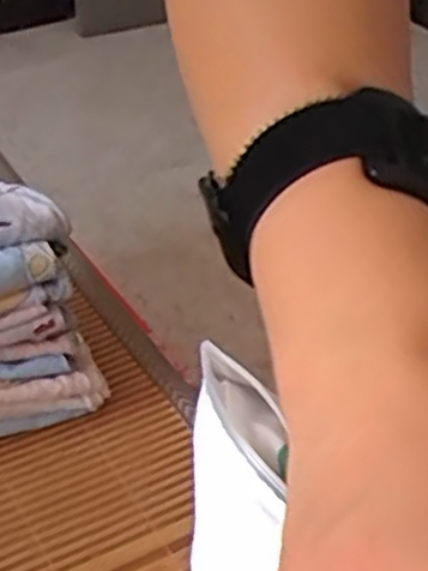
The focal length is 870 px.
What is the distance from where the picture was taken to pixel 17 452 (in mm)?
689

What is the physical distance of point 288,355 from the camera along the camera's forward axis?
22.5cm

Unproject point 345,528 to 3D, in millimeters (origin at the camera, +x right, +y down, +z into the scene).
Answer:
(27, 50, 178)

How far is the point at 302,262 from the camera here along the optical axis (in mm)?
224

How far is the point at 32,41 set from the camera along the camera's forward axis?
8.367 ft

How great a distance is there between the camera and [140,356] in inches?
28.74

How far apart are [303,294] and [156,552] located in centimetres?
43.5

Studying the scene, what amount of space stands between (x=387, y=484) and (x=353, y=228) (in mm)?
67

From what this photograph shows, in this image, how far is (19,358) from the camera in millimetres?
683

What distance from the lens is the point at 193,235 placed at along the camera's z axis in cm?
171.0

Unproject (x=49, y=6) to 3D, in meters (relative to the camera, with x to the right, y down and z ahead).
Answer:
(-0.467, -0.774, 2.538)

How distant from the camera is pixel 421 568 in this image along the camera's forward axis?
16.2cm

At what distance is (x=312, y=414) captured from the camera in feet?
0.696

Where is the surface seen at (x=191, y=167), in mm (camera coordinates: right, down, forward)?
(-55, -261, 2016)

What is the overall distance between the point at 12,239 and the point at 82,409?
0.157 metres
